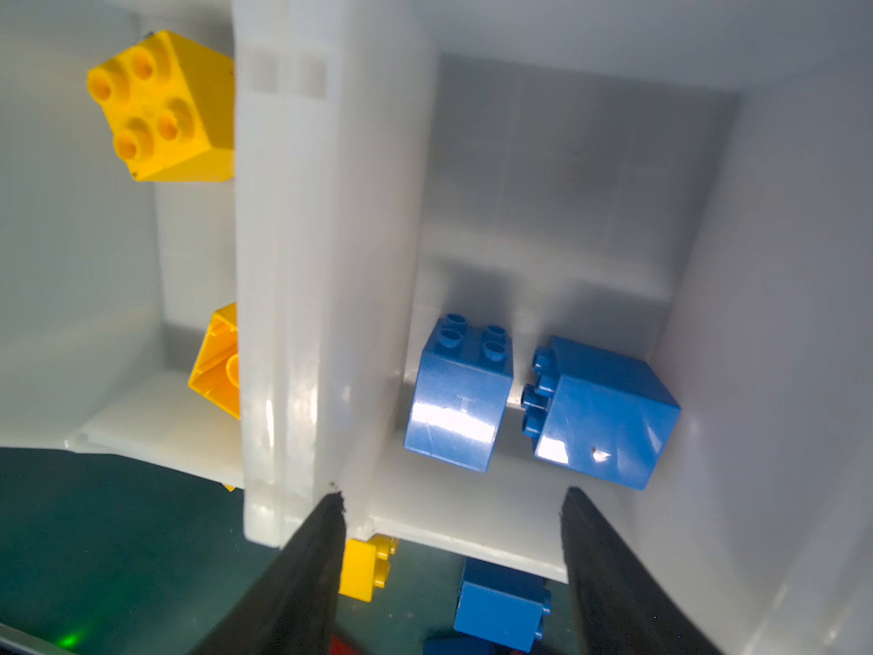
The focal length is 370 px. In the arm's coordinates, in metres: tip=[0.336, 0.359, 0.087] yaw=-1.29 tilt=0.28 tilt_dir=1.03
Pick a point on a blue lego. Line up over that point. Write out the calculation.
Blue lego: at (462, 389)
Where the gripper would land: (459, 431)
Gap right in the image ≈ 0.001 m
Gap up in the image ≈ 0.015 m
Image right, in the arm's axes = (cos(yaw), sin(yaw)) = (cos(-1.29), sin(-1.29)) = (0.277, -0.961)
Image up, in the arm's axes = (-sin(yaw), cos(yaw)) = (0.961, 0.277)
Move = gap right × image right + gap up × image up = 0.001 × (0.277, -0.961) + 0.015 × (0.961, 0.277) = (0.015, 0.003) m
New position = tip + move = (0.336, 0.359) + (0.015, 0.003) = (0.351, 0.362) m
Length of the move = √(0.015² + 0.003²) = 0.015 m
Lined up before the move (within 0.02 m)? 0.015 < 0.02, so yes
